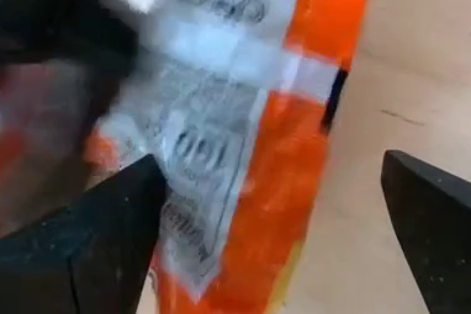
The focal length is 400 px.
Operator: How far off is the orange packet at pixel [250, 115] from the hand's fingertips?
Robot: Estimated at 1.3 inches.
